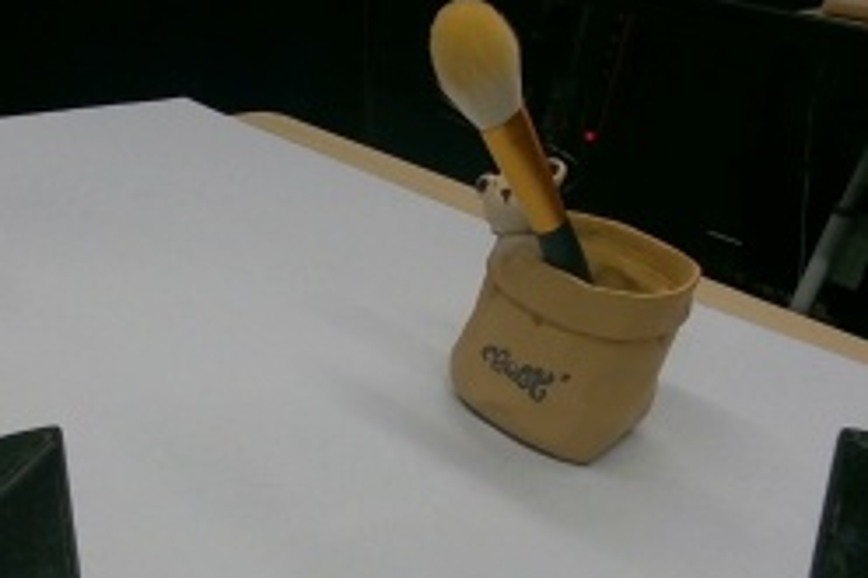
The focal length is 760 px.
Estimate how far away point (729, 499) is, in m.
0.295
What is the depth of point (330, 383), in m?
0.335
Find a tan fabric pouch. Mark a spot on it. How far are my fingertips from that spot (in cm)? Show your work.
Where the fingertips would meet: at (436, 449), depth ≈ 11.2 cm
Tan fabric pouch: at (565, 341), depth ≈ 27.7 cm
Forward = object depth − fingertip depth = 27.7 − 11.2 = 16.5 cm
Right of the fingertips ≈ 6.0 cm
Down from the fingertips ≈ -3.0 cm
Distance = √(forward² + right² + down²) = √(16.5² + 6.0² + (-3.0)²) = 17.8 cm
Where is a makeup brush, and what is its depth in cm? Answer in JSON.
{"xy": [474, 40], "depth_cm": 20.6}
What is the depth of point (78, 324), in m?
0.353
